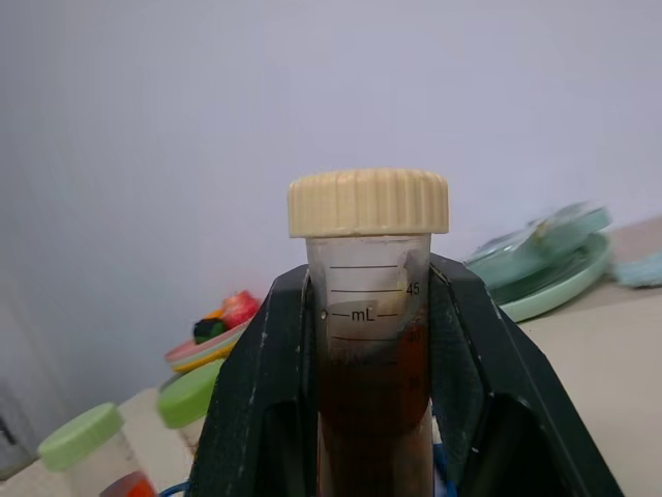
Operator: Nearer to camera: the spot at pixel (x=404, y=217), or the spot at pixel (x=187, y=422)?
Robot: spot at pixel (x=404, y=217)
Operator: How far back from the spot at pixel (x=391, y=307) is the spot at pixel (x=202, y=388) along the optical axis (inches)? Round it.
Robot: 3
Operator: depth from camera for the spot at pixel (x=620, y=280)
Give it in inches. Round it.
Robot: 14
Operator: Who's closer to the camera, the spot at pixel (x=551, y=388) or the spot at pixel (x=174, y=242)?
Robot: spot at pixel (x=551, y=388)
